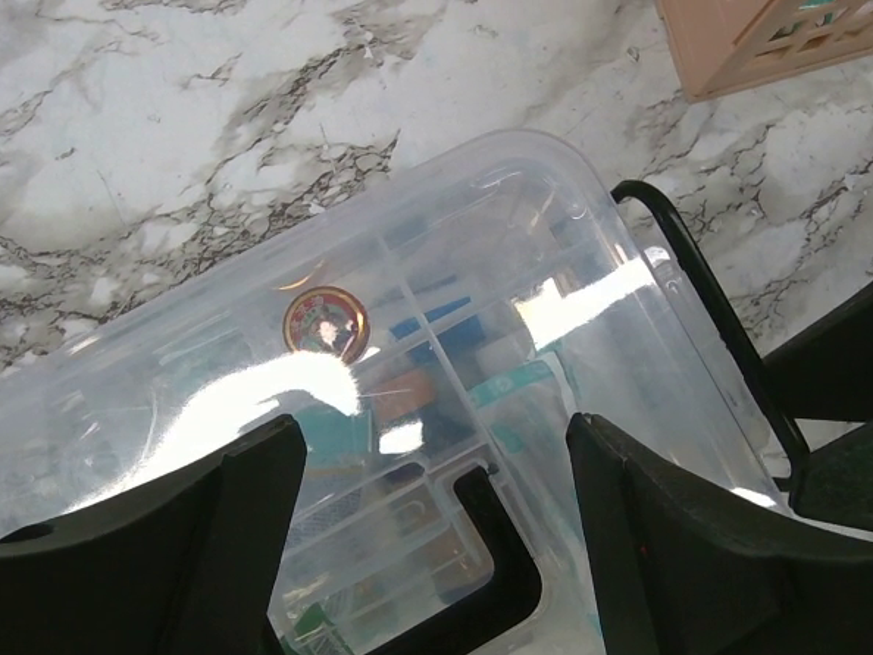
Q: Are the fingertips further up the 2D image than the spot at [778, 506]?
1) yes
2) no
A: 1) yes
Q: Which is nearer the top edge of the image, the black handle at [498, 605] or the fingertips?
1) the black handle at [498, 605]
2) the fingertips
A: 2) the fingertips
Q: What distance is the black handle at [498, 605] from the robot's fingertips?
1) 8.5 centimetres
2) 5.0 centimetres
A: 2) 5.0 centimetres
